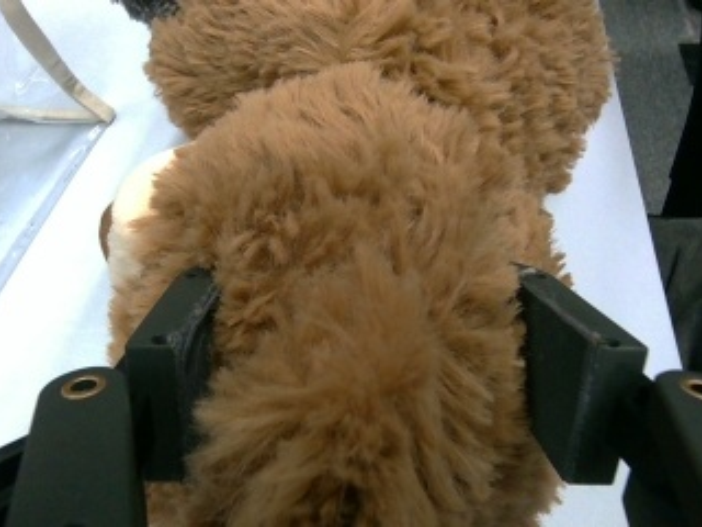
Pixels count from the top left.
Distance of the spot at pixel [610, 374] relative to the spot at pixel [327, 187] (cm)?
Approximately 5.3 centimetres

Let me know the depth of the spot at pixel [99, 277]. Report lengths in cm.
Approximately 22.6 centimetres

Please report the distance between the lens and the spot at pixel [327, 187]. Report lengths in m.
Approximately 0.085 metres

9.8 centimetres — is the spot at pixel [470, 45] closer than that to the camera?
No

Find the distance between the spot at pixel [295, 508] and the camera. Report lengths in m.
Approximately 0.067 metres

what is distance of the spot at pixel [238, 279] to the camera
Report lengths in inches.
Approximately 3.3 inches

